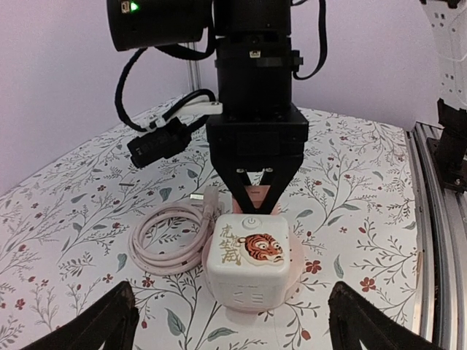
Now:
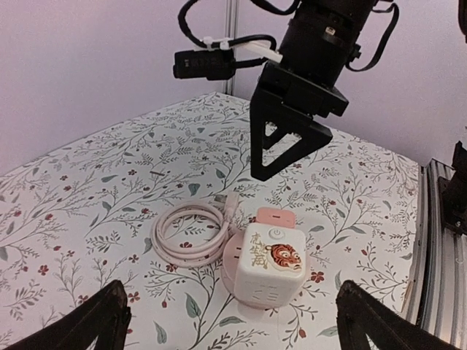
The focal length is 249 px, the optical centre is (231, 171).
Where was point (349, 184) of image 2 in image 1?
[333, 160]
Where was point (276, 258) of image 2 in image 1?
[252, 251]
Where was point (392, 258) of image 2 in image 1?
[394, 231]
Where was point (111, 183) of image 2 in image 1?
[80, 202]
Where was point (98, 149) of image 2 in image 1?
[67, 171]
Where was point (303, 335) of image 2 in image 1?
[308, 337]
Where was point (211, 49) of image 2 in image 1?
moved
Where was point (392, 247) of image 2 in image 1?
[393, 219]
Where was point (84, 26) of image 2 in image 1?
[35, 48]
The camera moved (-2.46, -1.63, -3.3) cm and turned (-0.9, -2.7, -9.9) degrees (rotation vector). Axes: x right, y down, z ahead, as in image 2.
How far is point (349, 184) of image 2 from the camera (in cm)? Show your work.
In image 1: (333, 160)
Lens distortion: too large to triangulate
Depth ≈ 43.6 cm
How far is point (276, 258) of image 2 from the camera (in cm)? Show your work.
In image 1: (252, 251)
Lens distortion: too large to triangulate
Depth ≈ 19.4 cm
